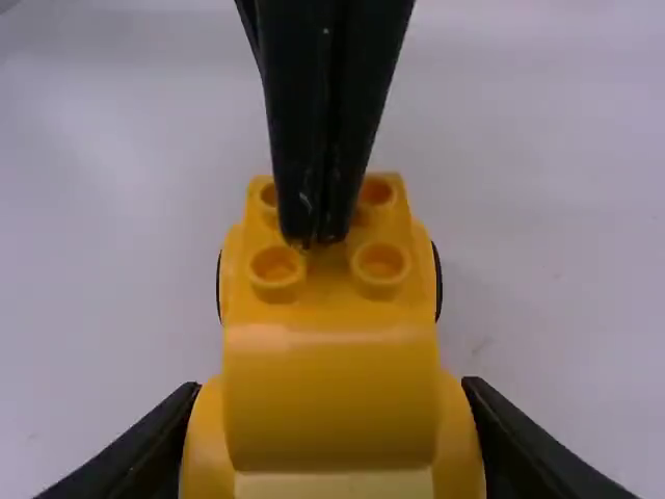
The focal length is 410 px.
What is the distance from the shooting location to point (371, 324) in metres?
0.066

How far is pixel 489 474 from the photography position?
0.255 ft

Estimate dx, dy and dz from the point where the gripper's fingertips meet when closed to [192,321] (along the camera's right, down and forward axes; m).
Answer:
(-0.045, -0.013, 0.034)

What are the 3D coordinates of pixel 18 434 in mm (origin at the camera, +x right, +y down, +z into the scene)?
(-84, 48, 107)

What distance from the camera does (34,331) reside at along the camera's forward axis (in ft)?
0.418

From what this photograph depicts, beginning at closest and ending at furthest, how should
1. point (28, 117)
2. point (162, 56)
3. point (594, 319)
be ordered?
point (594, 319), point (28, 117), point (162, 56)

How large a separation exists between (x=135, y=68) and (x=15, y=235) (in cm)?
14.0

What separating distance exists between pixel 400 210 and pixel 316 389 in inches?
1.43

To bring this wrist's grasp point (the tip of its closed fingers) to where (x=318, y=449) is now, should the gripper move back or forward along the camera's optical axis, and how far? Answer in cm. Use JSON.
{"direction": "back", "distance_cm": 2.9}

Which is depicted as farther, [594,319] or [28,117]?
[28,117]

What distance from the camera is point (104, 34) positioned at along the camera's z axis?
0.278 metres

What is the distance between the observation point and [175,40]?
0.272 meters

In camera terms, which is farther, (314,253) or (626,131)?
(626,131)

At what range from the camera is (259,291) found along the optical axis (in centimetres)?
6.7

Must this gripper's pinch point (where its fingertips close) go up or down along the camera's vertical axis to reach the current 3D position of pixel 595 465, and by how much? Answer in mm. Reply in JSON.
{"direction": "down", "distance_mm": 18}

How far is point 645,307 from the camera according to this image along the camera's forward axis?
0.131 m

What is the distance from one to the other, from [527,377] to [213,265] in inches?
4.19

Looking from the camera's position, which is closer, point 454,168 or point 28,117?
point 454,168

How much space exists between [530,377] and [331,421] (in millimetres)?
77

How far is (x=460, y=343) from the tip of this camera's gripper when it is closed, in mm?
48

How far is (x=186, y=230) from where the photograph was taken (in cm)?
15.6

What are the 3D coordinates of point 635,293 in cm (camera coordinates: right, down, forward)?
(10.1, 1.3, 13.4)

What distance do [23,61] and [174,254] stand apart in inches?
8.18

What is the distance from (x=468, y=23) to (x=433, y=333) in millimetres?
293

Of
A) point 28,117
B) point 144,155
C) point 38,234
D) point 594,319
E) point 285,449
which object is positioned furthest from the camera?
point 28,117

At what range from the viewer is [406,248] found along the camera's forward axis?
7.2 centimetres

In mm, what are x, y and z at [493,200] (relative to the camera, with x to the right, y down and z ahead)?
(65, -22, 165)
